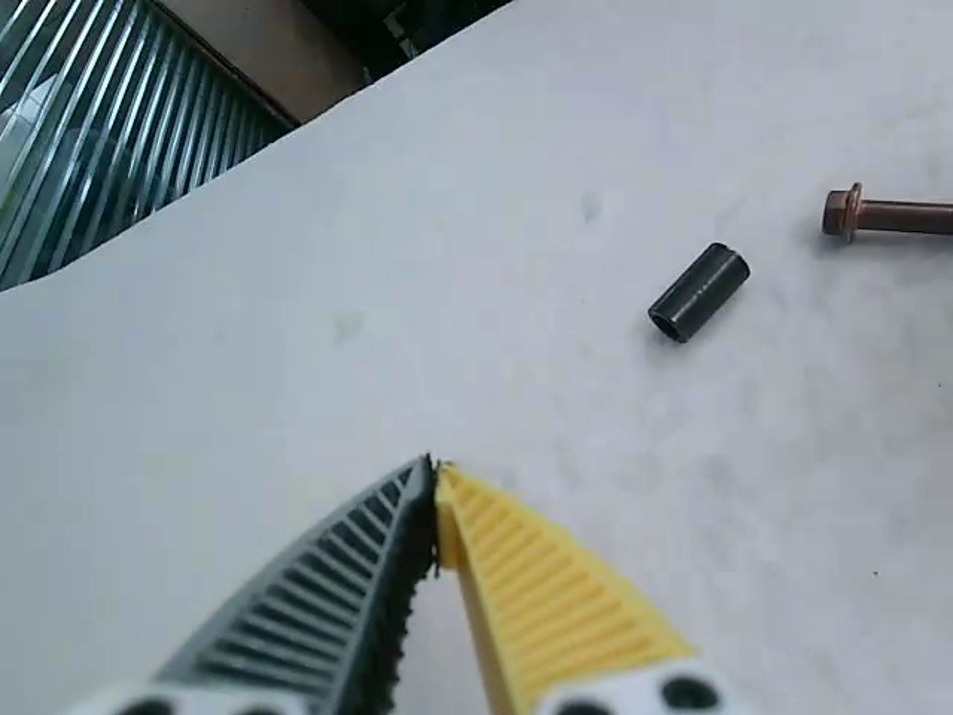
- Give me the width of the loose black sleeve, please. (in inches)
- 0.7 inches
- Looking at this picture, how long is the loose black sleeve? (in inches)
- 1.5 inches
- Of the white table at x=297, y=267 and the loose black sleeve, which one is farther from the camera?
- the white table
- Where along the depth axis is the copper-coloured bolt, counting from the camera? (in inches)
- 9.4 inches
